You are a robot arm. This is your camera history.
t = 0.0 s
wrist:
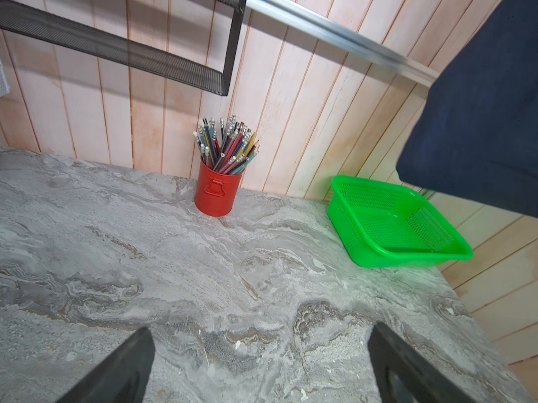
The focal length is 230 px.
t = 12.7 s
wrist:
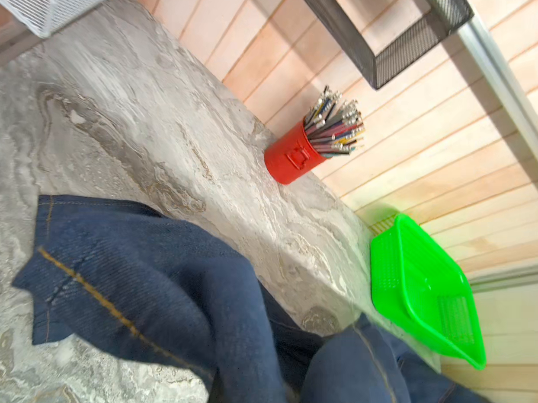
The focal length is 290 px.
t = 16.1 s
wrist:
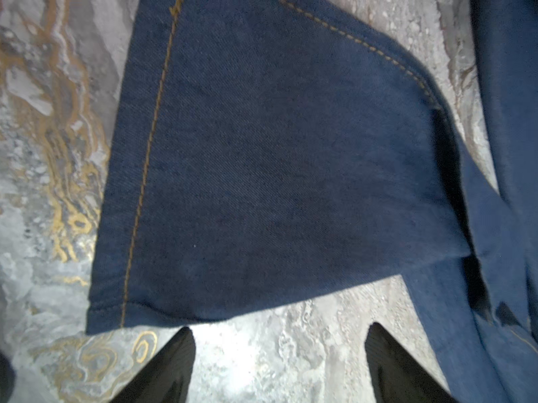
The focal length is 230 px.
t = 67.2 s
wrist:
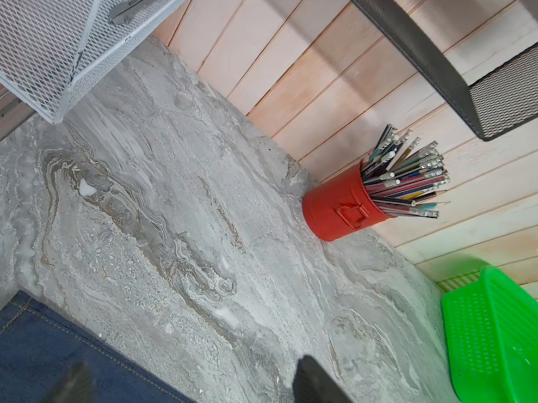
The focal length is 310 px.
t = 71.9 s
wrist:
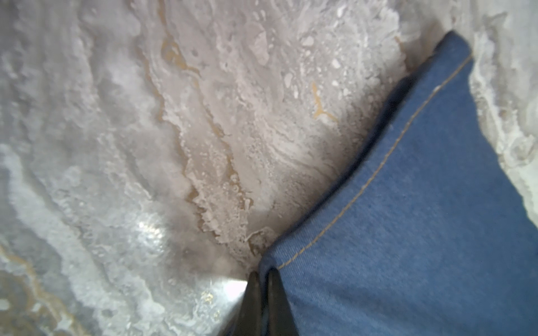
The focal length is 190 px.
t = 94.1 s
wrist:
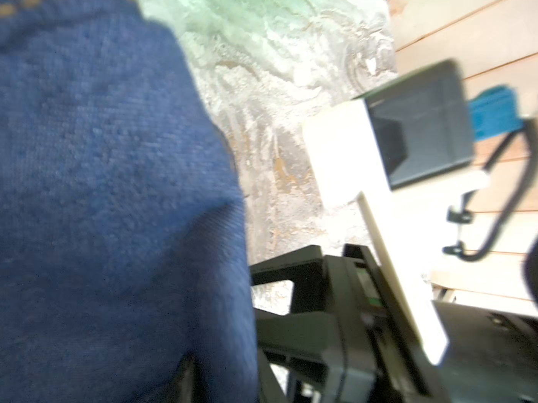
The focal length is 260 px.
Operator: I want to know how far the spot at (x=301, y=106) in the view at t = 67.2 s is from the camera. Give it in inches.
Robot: 22.8 inches
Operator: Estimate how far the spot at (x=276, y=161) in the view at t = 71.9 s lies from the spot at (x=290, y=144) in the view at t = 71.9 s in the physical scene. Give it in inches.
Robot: 0.4 inches
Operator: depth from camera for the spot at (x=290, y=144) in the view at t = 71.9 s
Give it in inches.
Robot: 3.5 inches
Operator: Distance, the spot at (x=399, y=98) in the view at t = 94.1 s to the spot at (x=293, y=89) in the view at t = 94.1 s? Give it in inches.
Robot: 6.3 inches
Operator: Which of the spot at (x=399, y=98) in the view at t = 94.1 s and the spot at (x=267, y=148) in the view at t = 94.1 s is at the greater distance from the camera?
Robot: the spot at (x=267, y=148) in the view at t = 94.1 s
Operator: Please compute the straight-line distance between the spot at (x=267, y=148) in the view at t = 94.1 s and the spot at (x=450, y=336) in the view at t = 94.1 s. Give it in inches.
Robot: 5.9 inches
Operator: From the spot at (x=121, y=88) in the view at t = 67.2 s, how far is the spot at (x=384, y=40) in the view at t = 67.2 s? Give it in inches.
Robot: 15.0 inches
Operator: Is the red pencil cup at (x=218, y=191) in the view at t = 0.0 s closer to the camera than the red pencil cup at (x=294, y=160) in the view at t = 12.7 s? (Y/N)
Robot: Y
